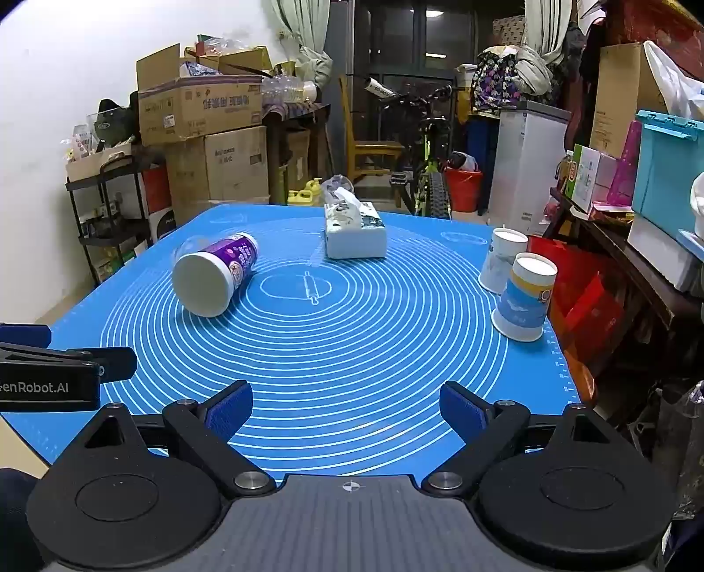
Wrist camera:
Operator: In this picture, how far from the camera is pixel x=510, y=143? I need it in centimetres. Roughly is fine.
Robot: Looks like 142 centimetres.
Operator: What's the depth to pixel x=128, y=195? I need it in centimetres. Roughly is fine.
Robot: Roughly 108 centimetres.
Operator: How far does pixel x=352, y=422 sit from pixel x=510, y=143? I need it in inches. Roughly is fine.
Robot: 68 inches or so.
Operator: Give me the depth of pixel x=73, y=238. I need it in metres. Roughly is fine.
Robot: It's roughly 1.04 metres from the lens.
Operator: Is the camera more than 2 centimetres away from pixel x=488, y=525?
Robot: Yes.
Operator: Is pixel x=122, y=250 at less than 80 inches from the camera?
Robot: Yes.
